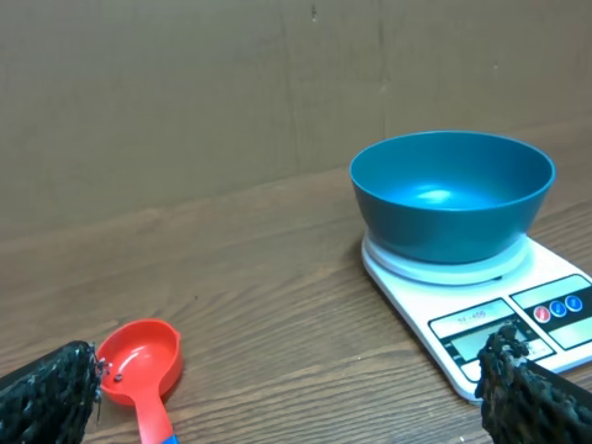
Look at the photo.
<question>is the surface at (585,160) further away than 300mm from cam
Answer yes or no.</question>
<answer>yes</answer>
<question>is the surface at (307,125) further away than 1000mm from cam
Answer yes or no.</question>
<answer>no</answer>
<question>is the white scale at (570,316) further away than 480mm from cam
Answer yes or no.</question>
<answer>no</answer>
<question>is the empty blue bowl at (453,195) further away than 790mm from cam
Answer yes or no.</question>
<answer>no</answer>
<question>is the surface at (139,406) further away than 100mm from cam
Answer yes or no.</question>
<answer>yes</answer>
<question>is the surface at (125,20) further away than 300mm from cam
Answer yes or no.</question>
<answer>yes</answer>
